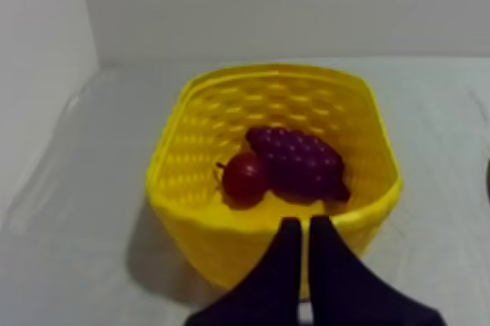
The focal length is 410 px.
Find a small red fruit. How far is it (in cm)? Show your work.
Location: (243, 176)
Endpoints: (236, 156), (253, 206)
Size in the image = √((253 − 236)² + (206 − 156)²) = 53 px
True size ≈ 5.3 cm
Depth = focal length × true size ÷ size in the image = 410 × 5.3 ÷ 53 = 41.0 cm
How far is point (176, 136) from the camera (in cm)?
35.5
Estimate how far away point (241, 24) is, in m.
0.689
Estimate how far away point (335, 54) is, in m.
0.722
